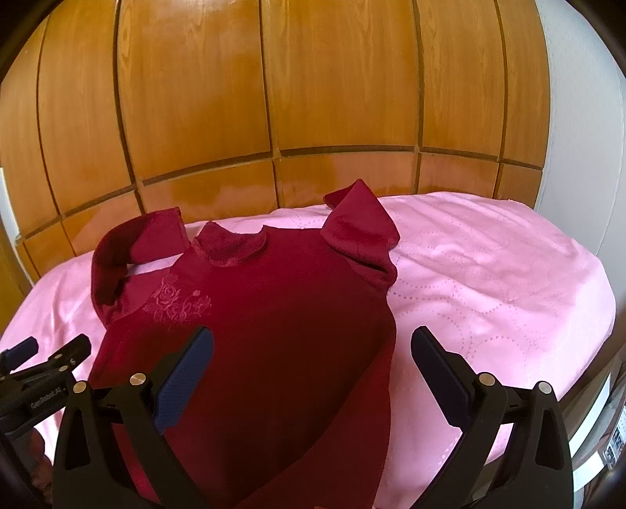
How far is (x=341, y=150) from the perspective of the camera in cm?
56.9

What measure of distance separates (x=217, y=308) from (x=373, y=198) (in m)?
0.339

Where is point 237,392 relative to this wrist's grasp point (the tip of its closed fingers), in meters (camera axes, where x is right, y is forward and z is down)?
(-0.089, 0.108, 0.112)

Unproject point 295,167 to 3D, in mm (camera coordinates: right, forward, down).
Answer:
(-50, 577, -235)

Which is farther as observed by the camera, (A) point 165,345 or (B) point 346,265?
(B) point 346,265

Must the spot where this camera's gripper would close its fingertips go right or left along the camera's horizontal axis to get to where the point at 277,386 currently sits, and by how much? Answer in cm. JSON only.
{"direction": "left", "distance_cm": 4.4}

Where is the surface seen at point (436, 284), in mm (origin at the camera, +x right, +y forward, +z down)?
(194, 356, 37)

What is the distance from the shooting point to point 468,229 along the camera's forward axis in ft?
1.603

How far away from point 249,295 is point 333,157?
413 mm

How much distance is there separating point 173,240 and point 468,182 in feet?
2.826

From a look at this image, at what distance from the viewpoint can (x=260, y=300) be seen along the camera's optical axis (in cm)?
33.9

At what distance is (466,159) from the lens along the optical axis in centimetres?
61.4

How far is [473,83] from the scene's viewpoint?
0.455 metres

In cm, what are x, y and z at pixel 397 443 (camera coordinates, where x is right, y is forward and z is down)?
(8.9, 19.8, 19.5)

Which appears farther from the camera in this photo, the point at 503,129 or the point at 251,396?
the point at 503,129

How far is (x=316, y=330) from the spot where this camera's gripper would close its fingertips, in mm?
184

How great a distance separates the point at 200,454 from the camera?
172mm

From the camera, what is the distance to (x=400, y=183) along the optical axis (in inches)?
25.49

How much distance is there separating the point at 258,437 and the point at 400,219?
1.620 ft

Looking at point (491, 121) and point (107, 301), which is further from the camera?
point (491, 121)

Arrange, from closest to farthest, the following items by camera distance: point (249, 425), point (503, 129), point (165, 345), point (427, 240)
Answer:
point (249, 425)
point (165, 345)
point (427, 240)
point (503, 129)

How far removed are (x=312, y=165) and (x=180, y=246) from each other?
1.205 feet

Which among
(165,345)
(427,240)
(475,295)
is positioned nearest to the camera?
(165,345)

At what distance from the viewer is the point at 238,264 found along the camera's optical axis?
0.398 metres

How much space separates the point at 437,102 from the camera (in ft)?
1.655

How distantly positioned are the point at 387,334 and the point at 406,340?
0.101 feet

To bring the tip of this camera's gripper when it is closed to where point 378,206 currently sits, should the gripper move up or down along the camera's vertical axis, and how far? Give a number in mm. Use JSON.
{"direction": "up", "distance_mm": 140}
